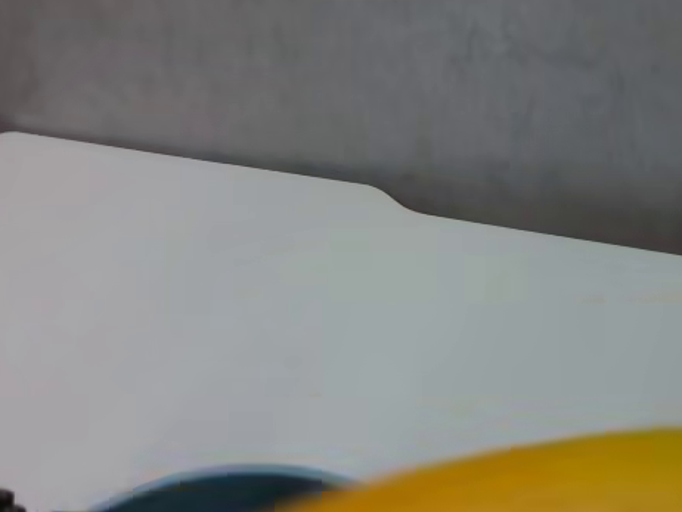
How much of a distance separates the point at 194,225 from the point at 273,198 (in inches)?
2.45

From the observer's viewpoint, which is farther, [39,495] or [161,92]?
[161,92]

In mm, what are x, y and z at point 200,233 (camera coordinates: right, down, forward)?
(-100, -16, 631)

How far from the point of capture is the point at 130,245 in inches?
24.86

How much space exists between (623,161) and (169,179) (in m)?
0.353

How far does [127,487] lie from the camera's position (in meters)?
0.424

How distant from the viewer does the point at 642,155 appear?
0.535 metres

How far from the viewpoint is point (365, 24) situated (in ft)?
1.924

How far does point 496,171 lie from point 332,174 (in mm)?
138

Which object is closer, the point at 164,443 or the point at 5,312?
the point at 164,443

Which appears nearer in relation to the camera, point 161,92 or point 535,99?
point 535,99

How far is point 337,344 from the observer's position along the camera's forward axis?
0.496m

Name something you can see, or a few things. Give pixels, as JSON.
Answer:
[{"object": "bowl", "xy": [202, 500]}]

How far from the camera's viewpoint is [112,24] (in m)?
0.709

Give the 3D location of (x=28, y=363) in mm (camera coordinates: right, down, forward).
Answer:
(-184, 64, 525)

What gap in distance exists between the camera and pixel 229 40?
65.6cm

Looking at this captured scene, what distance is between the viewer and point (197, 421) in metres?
0.458

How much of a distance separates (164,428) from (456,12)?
0.299m
